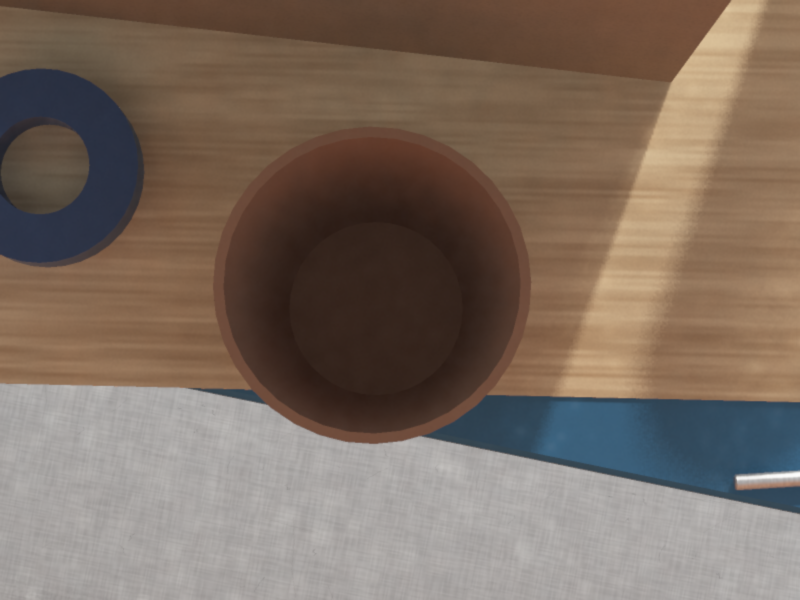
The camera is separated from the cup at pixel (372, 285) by 78.3 centimeters.
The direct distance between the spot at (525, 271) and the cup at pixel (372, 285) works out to 11.9 centimeters.
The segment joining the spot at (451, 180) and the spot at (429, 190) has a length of 2.7 centimeters.
